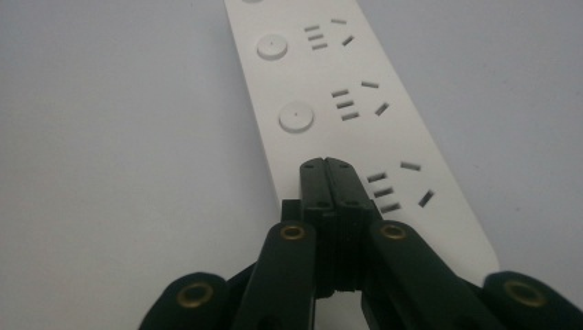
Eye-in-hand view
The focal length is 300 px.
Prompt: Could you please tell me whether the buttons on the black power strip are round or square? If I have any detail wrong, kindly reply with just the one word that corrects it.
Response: White

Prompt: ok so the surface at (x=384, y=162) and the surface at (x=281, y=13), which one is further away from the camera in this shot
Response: The surface at (x=281, y=13) is the farther one.

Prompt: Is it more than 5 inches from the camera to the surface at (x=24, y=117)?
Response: Yes

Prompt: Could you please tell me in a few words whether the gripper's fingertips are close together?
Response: Yes, they're close together.

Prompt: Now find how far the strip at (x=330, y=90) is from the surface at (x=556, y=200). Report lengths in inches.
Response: My estimate is 4.8 inches.

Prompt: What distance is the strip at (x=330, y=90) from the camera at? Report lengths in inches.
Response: I'd estimate 5.4 inches.

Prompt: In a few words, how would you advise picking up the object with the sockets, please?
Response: Grip its side edges, avoiding the socket slots.

